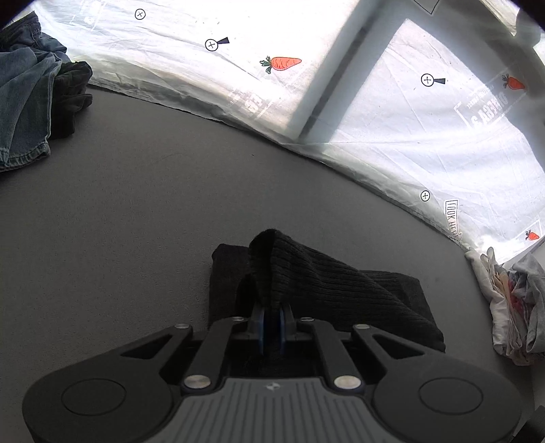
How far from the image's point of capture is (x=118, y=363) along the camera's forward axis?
0.204 feet

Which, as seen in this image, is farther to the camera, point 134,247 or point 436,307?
point 436,307

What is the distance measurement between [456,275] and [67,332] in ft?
2.16

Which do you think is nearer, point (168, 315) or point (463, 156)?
point (168, 315)

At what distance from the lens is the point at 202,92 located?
428 mm

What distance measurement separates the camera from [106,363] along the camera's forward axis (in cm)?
6.1

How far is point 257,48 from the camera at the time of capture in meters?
0.35

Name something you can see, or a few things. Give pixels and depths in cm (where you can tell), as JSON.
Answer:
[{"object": "black ribbed knit garment", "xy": [326, 286]}, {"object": "grey worktop", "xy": [119, 222], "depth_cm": 22.9}]

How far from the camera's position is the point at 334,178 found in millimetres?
467

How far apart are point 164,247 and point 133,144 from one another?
19.3 centimetres

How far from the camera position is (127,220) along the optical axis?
9.22 inches

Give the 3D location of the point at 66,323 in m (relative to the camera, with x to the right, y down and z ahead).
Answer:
(-0.166, 0.060, 0.151)

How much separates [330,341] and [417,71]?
0.48 metres

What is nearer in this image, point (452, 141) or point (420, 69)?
point (420, 69)

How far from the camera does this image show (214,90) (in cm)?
42.7

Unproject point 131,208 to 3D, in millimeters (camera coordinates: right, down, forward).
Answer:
(-153, -45, 245)

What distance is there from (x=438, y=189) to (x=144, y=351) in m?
0.64

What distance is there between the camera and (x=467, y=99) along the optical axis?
31.5cm
